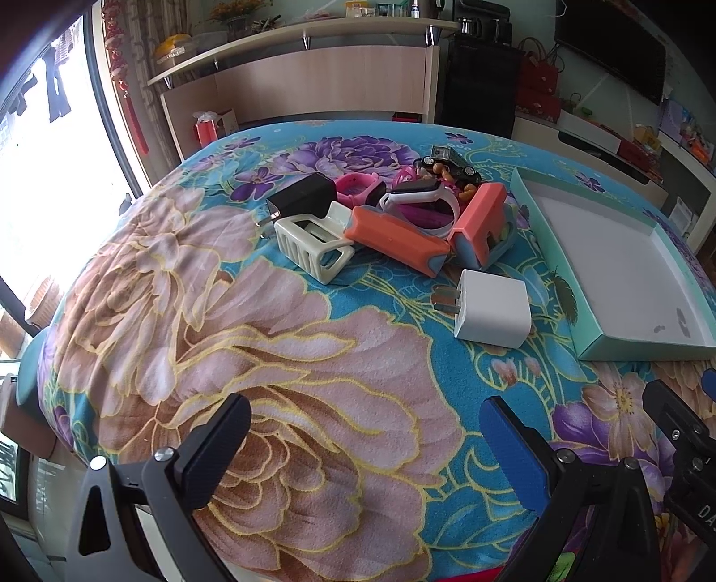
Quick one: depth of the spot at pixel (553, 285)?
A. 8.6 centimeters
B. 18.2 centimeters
B
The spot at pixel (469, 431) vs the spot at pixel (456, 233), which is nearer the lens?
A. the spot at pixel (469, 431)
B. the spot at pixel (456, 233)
A
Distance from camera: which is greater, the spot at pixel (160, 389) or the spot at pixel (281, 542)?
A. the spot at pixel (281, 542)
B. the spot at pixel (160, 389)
B
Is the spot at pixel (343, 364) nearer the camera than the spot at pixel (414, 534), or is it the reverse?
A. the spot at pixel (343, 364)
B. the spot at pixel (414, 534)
B
